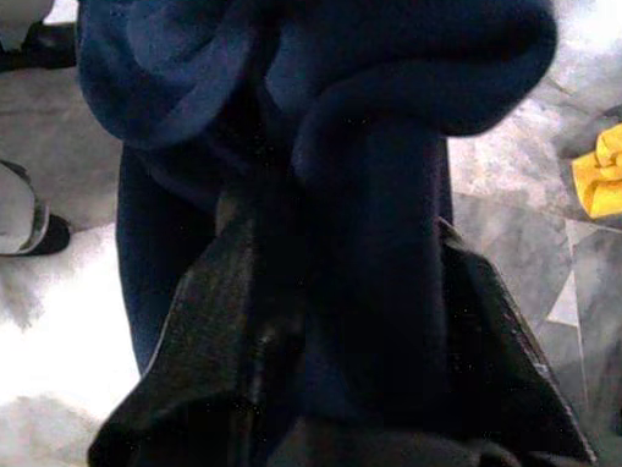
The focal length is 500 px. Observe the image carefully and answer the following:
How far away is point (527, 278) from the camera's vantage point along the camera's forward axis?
2.918 feet

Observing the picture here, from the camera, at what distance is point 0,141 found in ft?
2.362

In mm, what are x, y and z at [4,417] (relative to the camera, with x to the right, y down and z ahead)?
(-407, 244, 660)

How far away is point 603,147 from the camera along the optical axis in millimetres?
935

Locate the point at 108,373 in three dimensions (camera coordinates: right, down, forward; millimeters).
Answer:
(-281, 193, 689)

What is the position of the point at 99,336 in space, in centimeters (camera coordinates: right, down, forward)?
(-29.4, 14.3, 68.8)

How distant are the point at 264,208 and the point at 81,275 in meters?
0.709

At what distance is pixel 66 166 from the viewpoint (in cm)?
73.3

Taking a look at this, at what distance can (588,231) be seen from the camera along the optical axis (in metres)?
0.922

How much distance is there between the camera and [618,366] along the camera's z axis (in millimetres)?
905

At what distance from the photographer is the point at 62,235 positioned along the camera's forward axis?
0.702 meters

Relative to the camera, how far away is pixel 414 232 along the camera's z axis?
0.226 feet

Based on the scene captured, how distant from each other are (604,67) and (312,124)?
111.7 centimetres

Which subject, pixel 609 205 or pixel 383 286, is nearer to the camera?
pixel 383 286

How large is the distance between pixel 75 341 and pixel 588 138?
957 mm

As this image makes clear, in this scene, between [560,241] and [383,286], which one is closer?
[383,286]

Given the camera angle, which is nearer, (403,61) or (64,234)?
(403,61)

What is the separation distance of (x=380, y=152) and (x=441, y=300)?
22 mm

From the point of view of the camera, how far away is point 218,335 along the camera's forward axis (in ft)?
0.193

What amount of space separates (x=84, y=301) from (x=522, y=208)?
0.747m

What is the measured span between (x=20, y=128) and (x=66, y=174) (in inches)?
3.84
